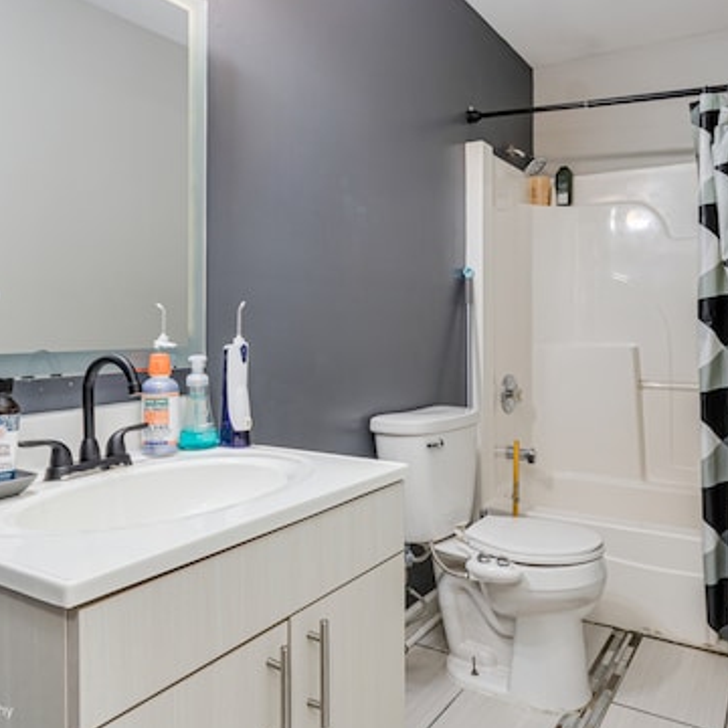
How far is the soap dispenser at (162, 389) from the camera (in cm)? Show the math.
Edges: (160, 304), (160, 456)
Actual size ≈ 30.9 cm
Size in pixels = 456 − 304 = 152 px
Focal length ≈ 640 px
Distance = focal length × actual size ÷ size in pixels = 640 × 30.9 ÷ 152 = 130.1 cm
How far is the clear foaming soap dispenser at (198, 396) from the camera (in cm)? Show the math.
Edges: (191, 354), (203, 449)
Actual size ≈ 20.7 cm
Size in pixels = √((203 − 191)² + (449 − 354)²) = 96 px
Distance = focal length × actual size ÷ size in pixels = 640 × 20.7 ÷ 96 = 138.0 cm
